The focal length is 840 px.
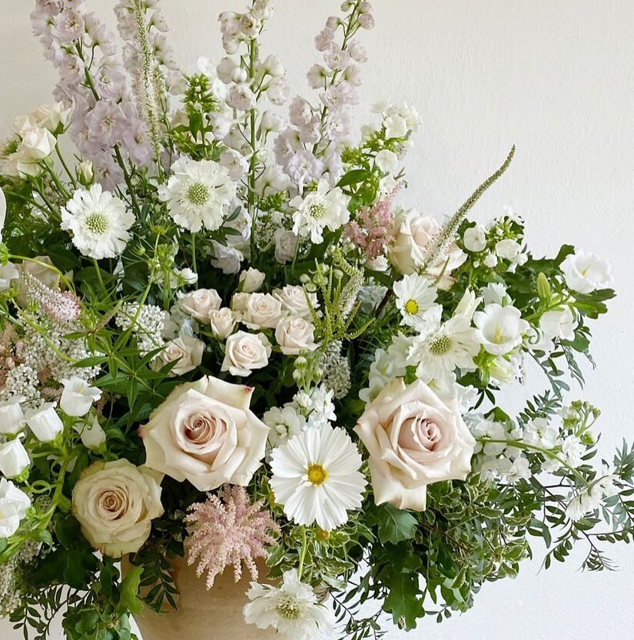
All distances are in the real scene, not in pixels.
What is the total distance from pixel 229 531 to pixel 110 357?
0.18 m

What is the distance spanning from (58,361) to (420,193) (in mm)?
612

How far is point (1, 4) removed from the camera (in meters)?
1.10

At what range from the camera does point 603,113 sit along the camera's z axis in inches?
46.6

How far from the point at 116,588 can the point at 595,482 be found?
0.46 m

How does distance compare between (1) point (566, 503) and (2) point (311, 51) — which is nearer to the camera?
(1) point (566, 503)

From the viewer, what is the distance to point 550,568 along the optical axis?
4.06ft

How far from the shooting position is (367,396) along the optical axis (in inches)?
30.2

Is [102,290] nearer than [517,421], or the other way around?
[102,290]

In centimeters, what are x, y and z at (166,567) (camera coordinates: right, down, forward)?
(-14, 23, 76)

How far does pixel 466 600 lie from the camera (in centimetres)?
82

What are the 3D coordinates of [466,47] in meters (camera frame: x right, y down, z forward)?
(0.21, -0.38, 1.17)

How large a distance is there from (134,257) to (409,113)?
0.35m

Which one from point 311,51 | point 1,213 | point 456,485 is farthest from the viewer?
point 311,51

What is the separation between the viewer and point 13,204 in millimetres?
870

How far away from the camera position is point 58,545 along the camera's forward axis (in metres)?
0.76

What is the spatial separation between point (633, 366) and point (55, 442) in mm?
855

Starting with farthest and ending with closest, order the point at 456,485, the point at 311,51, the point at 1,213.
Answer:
1. the point at 311,51
2. the point at 456,485
3. the point at 1,213

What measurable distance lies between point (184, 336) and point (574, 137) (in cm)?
69

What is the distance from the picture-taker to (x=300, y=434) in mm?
696

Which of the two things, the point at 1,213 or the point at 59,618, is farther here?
the point at 59,618

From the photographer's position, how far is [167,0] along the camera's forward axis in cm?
111

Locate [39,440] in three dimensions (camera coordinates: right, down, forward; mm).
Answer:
(-235, 102, 708)
